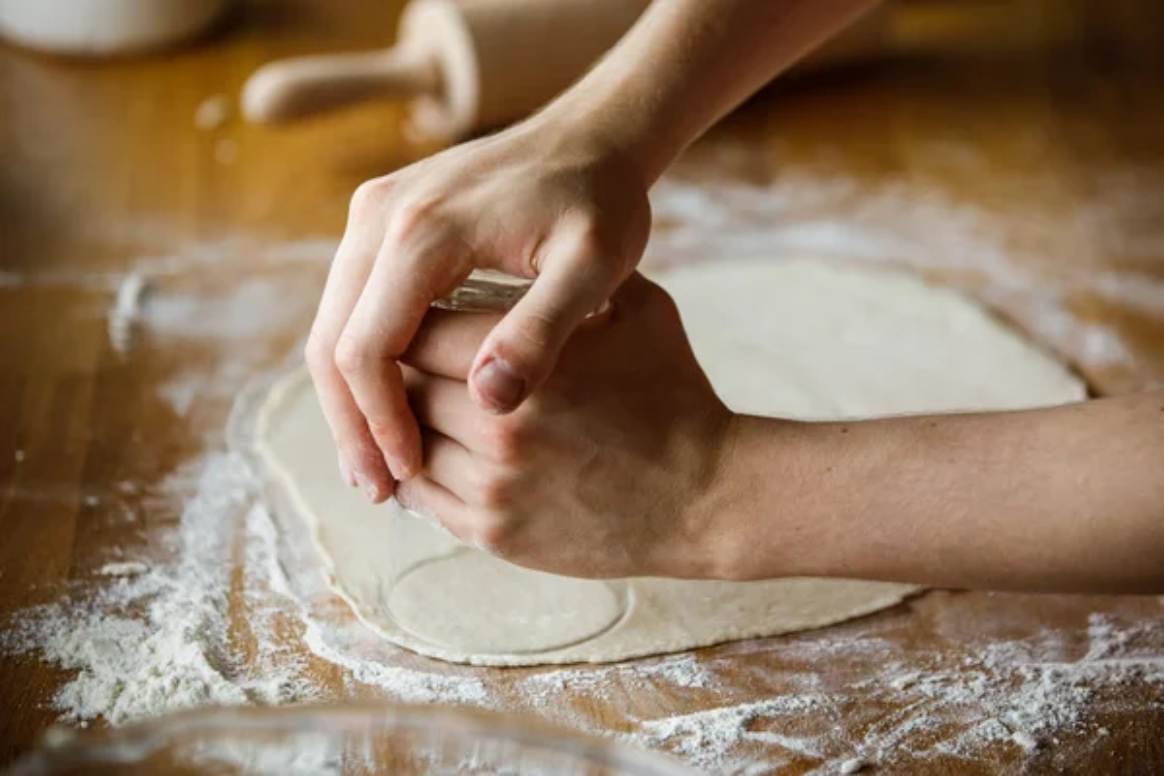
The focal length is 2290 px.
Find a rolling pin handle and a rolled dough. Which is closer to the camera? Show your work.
Rolling pin handle: pixel (336, 82), depth ≈ 102.2 cm
Rolled dough: pixel (751, 371), depth ≈ 91.4 cm
Comparison: 91.4 < 102.2
Closer to the camera: rolled dough
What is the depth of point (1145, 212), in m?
1.040
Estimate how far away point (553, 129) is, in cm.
74.9
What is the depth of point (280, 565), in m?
0.807
